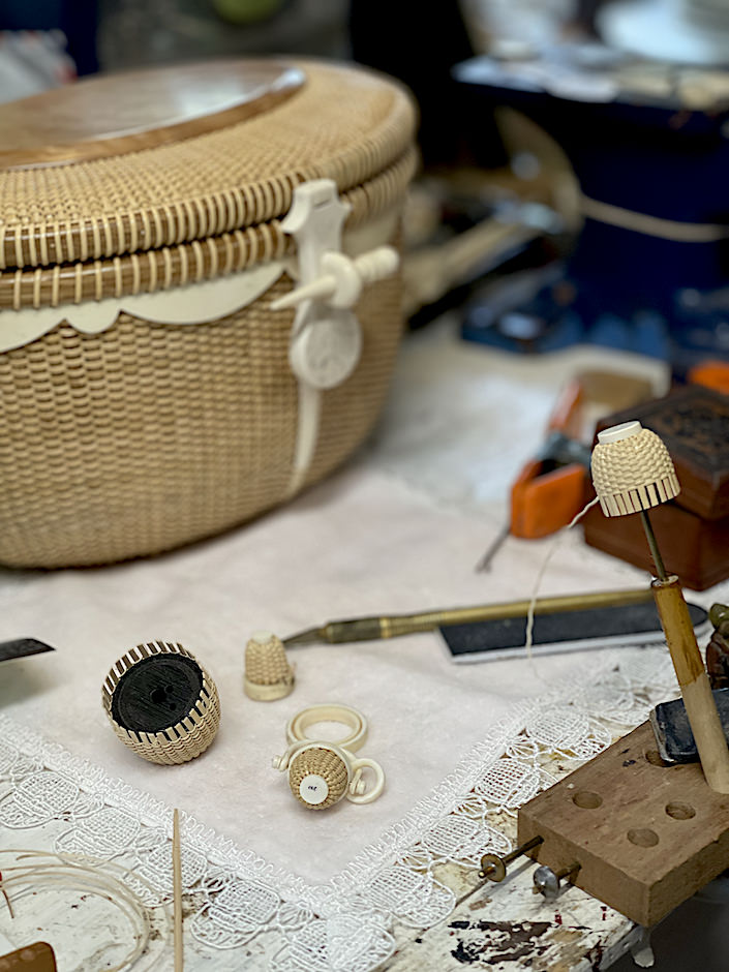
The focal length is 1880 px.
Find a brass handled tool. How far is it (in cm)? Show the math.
Location: (454, 617)
Opposite edges: (283, 639), (649, 593)
Size in the image = √((649 - 283)² + (639 - 593)²) = 369 px
True size ≈ 11.8 cm
Depth = focal length · true size / size in the image = 1880 · 11.8 / 369 = 60.1 cm
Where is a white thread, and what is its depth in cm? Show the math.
Location: (541, 575)
Opposite edges: (526, 656), (597, 496)
Size in the image = √((597 - 526)² + (656 - 496)²) = 175 px
True size ≈ 5.2 cm
Depth = focal length · true size / size in the image = 1880 · 5.2 / 175 = 55.9 cm
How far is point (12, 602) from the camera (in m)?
0.628
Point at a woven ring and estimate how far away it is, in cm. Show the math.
Location: (329, 716)
Opposite edges: (289, 722), (366, 727)
Size in the image = √((366 - 289)² + (727 - 722)²) = 77 px
True size ≈ 2.3 cm
Depth = focal length · true size / size in the image = 1880 · 2.3 / 77 = 56.2 cm
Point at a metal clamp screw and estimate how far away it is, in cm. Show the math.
Location: (500, 863)
Opposite edges: (479, 876), (543, 838)
Size in the image = √((543 - 479)² + (876 - 838)²) = 74 px
True size ≈ 2.0 cm
Depth = focal length · true size / size in the image = 1880 · 2.0 / 74 = 50.8 cm
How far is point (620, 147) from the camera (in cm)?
78.5
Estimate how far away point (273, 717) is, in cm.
56.8
